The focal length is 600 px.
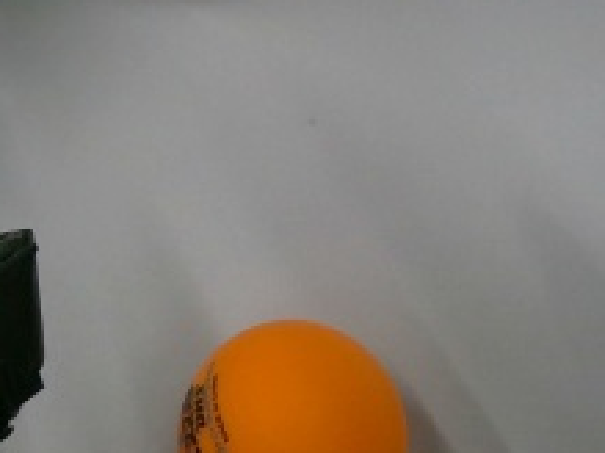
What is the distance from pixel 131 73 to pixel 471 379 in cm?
13.4

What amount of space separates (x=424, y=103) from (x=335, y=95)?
0.03 metres

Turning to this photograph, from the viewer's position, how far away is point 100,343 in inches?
5.50

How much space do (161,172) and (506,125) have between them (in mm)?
98

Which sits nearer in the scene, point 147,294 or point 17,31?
point 147,294

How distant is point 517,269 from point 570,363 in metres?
0.02

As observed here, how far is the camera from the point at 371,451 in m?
0.10

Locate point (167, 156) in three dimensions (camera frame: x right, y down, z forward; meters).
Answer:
(-0.039, -0.020, 0.169)

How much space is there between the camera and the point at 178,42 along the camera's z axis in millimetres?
195

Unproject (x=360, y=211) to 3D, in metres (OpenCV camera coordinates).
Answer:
(0.015, -0.004, 0.158)

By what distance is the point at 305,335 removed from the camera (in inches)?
4.10

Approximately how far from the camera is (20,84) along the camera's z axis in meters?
0.19

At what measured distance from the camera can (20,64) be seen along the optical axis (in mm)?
191

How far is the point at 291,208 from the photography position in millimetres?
159

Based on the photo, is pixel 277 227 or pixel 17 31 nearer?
pixel 277 227

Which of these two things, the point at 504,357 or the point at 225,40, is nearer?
the point at 504,357

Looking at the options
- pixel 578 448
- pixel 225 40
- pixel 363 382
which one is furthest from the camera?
pixel 225 40

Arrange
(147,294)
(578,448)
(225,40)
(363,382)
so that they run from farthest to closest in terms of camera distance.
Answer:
1. (225,40)
2. (147,294)
3. (578,448)
4. (363,382)

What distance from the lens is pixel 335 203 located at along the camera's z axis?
15.9cm

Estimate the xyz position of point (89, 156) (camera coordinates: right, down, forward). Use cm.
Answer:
(-6.1, -2.0, 17.0)

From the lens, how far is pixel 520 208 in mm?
157
